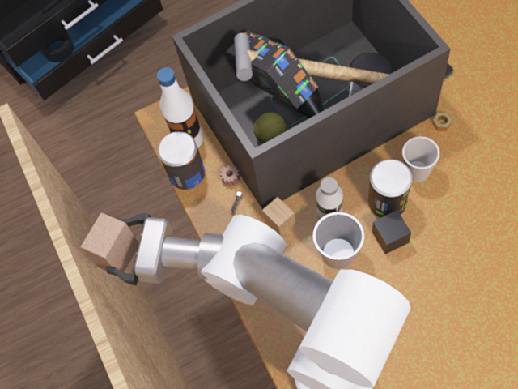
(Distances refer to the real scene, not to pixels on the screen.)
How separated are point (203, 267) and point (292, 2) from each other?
0.559 m

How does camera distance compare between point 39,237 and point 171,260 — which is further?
point 39,237

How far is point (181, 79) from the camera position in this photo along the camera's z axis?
2.666 m

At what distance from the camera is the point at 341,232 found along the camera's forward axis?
54.36 inches

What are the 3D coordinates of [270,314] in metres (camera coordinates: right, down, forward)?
(0.021, 0.217, 1.357)

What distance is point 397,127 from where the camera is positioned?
1455 mm

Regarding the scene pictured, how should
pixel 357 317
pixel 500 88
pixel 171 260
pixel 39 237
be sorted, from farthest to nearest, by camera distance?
pixel 39 237 > pixel 500 88 > pixel 171 260 > pixel 357 317

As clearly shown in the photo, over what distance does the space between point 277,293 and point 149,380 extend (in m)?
0.459

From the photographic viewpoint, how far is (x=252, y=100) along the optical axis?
1.551 m

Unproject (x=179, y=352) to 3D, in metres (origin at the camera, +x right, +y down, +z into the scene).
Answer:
(-0.240, 0.476, 2.246)

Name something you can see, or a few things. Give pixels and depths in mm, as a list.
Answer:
- can (181, 160): 1384 mm
- bottle (178, 107): 1380 mm

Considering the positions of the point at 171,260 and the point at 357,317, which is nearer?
the point at 357,317

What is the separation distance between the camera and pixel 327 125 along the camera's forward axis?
50.84 inches

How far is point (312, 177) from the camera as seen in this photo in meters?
1.432

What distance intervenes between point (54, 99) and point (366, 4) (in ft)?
4.972

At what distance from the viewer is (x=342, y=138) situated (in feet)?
4.477

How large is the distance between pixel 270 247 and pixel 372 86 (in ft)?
1.091

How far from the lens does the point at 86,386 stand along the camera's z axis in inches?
87.76
